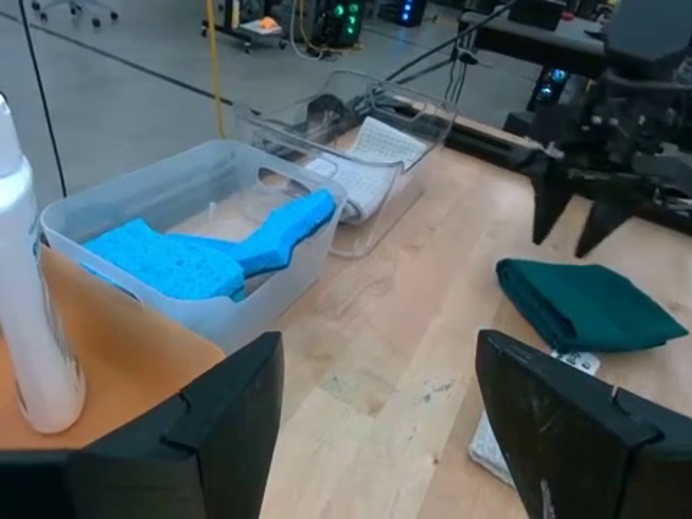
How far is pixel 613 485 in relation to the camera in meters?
0.063

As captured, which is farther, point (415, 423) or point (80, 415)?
point (415, 423)

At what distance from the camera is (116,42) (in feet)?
12.389

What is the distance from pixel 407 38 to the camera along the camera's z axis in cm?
553.0

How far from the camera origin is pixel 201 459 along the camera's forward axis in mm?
58

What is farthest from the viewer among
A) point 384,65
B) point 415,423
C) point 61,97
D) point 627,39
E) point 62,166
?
point 384,65

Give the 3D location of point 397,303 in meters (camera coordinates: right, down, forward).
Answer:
(0.045, 0.039, 0.413)

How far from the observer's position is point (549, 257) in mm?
532

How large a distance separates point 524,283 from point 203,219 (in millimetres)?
309

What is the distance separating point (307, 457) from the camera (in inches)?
10.97

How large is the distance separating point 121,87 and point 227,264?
331.0 cm

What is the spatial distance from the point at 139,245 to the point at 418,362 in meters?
0.222

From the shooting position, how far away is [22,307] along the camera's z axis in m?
0.205

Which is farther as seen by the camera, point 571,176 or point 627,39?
point 571,176

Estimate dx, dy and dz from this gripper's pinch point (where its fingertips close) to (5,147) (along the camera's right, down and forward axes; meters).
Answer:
(-0.141, -0.064, 0.069)

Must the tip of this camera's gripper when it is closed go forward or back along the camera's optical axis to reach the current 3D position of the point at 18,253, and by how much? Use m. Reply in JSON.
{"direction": "forward", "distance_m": 0.082}

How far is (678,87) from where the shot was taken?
37.5 centimetres

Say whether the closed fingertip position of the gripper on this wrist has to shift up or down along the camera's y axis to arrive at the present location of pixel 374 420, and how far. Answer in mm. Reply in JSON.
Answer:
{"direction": "down", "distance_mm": 87}

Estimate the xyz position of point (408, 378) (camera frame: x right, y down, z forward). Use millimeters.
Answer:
(46, 88, 345)

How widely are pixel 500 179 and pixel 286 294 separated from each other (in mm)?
444

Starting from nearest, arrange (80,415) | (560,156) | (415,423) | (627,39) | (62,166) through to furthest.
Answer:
(80,415)
(415,423)
(627,39)
(560,156)
(62,166)

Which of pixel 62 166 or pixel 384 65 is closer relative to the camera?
pixel 62 166

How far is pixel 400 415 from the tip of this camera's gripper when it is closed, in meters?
0.226

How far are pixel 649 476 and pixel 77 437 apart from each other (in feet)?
0.958

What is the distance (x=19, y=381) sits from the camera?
235 millimetres

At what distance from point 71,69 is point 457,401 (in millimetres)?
3723

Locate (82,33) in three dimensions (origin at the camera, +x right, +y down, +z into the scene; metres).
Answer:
(-2.190, -1.877, 3.808)
